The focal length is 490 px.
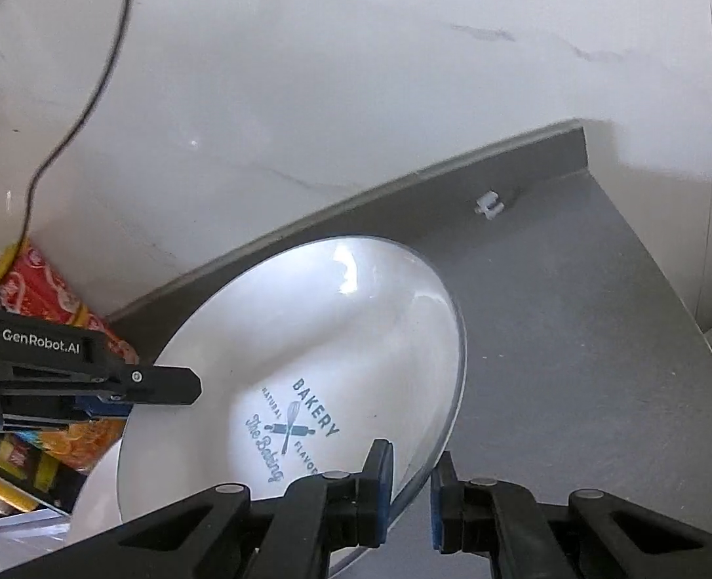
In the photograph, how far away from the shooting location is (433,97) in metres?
0.39

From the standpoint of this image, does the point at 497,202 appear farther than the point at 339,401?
Yes

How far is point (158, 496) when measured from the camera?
186 mm

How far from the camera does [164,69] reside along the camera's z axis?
353 millimetres

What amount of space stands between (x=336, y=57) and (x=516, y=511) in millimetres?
367

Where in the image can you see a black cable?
(97,96)

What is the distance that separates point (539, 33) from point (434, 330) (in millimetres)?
312

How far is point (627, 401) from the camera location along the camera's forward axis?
268mm

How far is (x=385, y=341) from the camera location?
0.19 m

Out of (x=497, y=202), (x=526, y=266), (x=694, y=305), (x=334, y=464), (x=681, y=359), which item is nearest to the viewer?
(x=334, y=464)

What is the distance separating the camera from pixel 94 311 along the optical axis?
0.53 metres

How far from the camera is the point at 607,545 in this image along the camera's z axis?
6.0 centimetres

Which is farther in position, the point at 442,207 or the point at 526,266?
the point at 442,207

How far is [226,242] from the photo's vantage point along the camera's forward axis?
1.574 ft

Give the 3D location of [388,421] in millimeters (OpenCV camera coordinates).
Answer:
(11, 47, 172)

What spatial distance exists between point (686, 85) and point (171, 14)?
1.520 feet

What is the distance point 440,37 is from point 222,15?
17.2 centimetres

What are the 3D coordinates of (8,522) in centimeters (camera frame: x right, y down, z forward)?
(-44.9, 27.1, 45.0)
